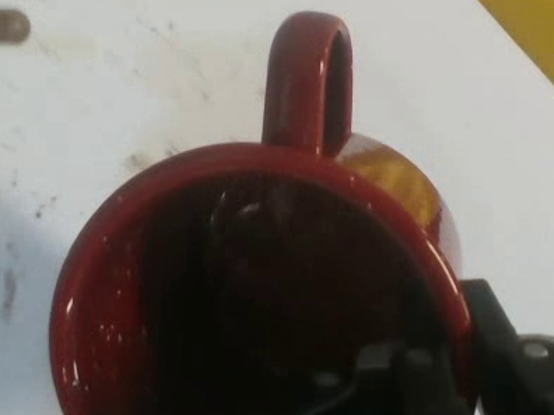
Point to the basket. I'd need a view that shows the basket, and this one doesn't.
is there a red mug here Yep.
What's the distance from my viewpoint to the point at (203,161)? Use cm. Approximately 16.1 centimetres.
